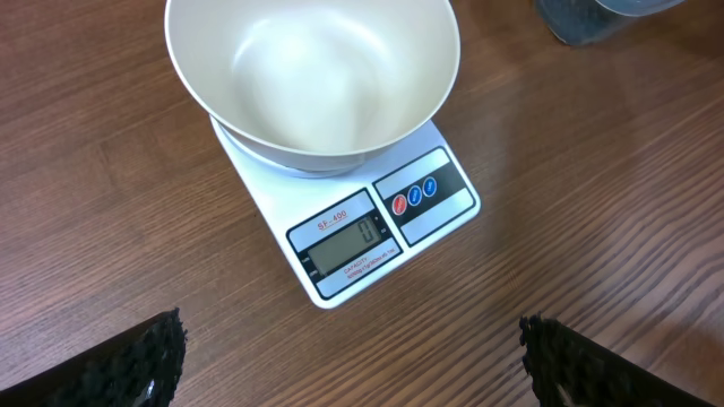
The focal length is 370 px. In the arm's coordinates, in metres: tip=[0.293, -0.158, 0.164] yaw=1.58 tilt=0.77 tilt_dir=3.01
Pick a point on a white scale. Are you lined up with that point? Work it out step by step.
White scale: at (355, 221)
Spot straight below the gripper: (327, 324)
Offset right in the picture ≈ 0.017 m
Offset up in the picture ≈ 0.072 m
Picture right, in the arm's axes = (cos(yaw), sin(yaw)) = (cos(1.58), sin(1.58)) = (-0.009, 1.000)
Picture up, in the arm's axes = (-sin(yaw), cos(yaw)) = (-1.000, -0.009)
Move = offset right * picture right + offset up * picture up = 0.017 * (-0.009, 1.000) + 0.072 * (-1.000, -0.009) = (-0.072, 0.016) m
Goal = tip + move = (0.293, -0.158) + (-0.072, 0.016) = (0.221, -0.142) m
Length of the move = sqrt((-0.072)^2 + 0.016^2) = 0.074 m
Lined up (within 0.02 m)? 0.074 >= 0.02, so no
